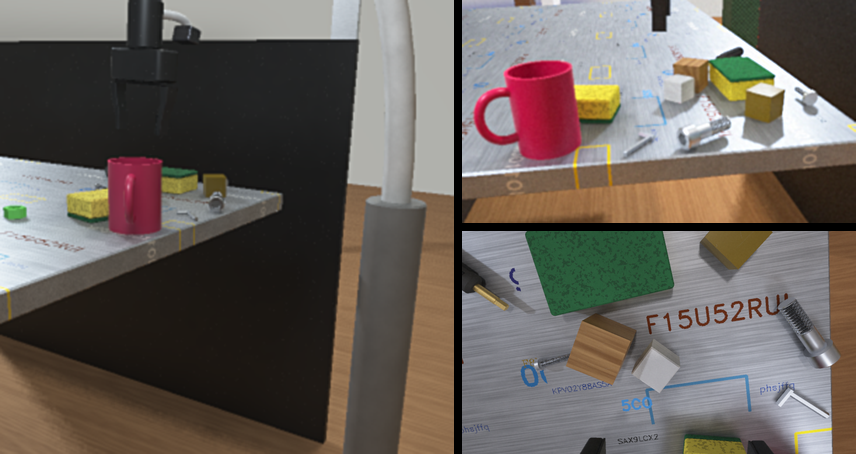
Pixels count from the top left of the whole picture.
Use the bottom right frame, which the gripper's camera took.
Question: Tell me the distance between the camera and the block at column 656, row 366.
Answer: 226 millimetres

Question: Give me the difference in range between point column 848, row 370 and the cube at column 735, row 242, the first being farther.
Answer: 759 millimetres

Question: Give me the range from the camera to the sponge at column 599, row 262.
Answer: 204 millimetres

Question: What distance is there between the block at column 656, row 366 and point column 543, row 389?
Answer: 122 millimetres

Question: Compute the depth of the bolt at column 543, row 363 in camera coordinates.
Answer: 253 millimetres

